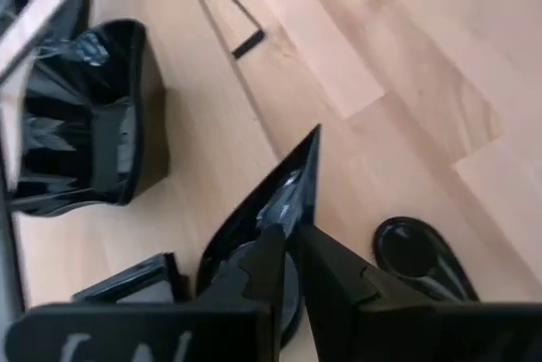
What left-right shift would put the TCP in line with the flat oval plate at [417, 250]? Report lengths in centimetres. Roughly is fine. 10 centimeters right.
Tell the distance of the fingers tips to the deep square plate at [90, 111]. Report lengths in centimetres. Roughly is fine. 15 centimeters.
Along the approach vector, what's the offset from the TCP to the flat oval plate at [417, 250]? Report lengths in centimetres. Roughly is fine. 11 centimeters.
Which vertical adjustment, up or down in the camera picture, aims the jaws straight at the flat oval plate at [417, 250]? Down.
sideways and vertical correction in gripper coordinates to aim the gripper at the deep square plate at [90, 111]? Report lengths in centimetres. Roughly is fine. 11 centimeters left, then 3 centimeters up.
